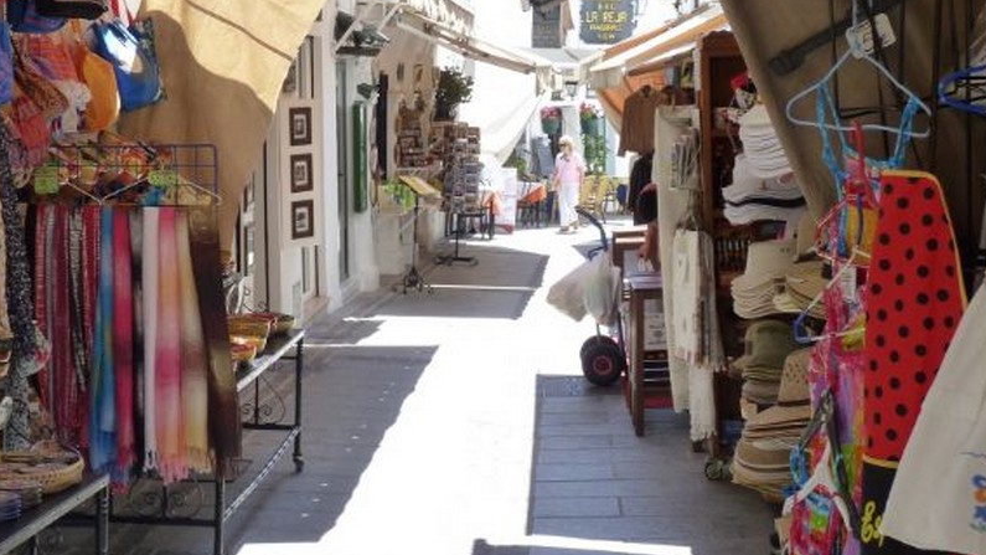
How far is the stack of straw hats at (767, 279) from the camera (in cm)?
634.8
